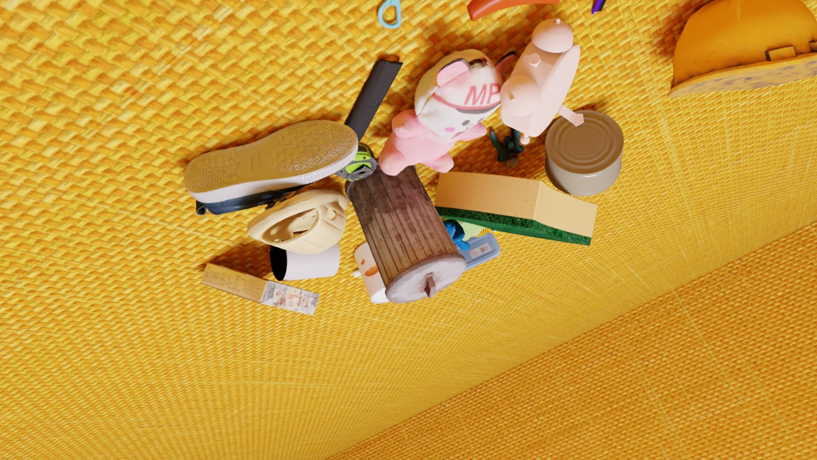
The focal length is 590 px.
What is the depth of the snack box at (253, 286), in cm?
101.4
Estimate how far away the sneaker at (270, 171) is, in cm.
77.7
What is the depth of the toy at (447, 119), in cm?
78.9
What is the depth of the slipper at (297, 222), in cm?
84.0
